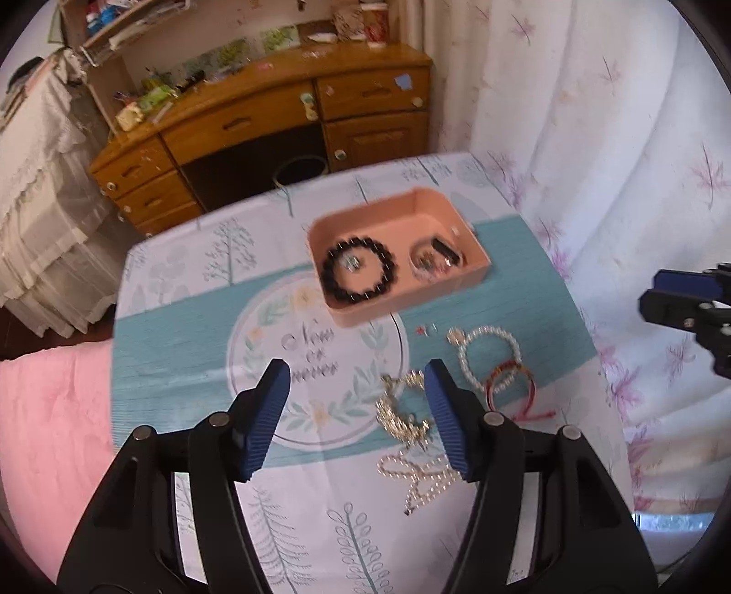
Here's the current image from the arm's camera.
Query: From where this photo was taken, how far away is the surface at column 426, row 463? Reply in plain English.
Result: The surface at column 426, row 463 appears at a camera distance of 227 millimetres.
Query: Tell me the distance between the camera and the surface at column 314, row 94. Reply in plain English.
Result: The range from the camera to the surface at column 314, row 94 is 651 millimetres.
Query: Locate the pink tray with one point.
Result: column 475, row 275
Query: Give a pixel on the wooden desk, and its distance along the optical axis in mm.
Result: column 273, row 114, 677 millimetres
